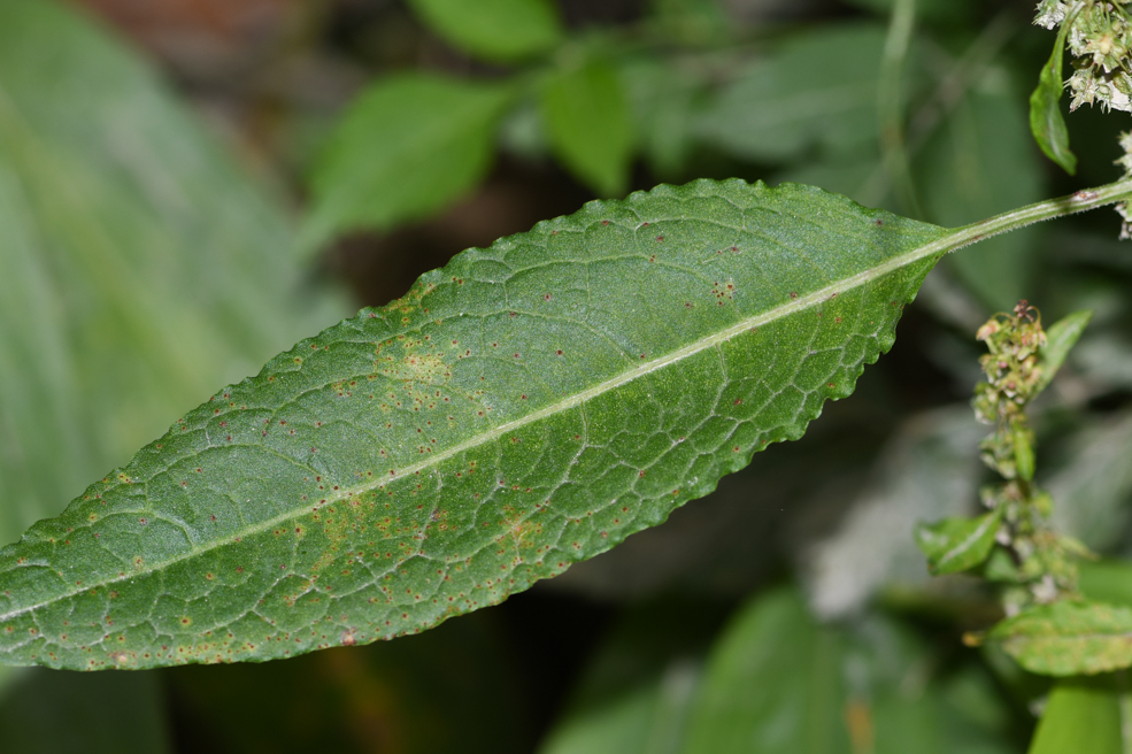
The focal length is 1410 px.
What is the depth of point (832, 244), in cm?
12.3
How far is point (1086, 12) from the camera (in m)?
0.117
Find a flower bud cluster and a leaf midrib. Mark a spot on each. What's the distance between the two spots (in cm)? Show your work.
Flower bud cluster: at (1015, 461), depth ≈ 13.0 cm
Leaf midrib: at (505, 426), depth ≈ 12.0 cm
Difference across the image ≈ 4.7 cm
Depth difference = 13.0 − 12.0 = 1.0 cm
Total distance = √(difference across the image² + depth difference²) = √(4.7² + 1.0²) = 4.8 cm
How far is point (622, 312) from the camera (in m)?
0.122
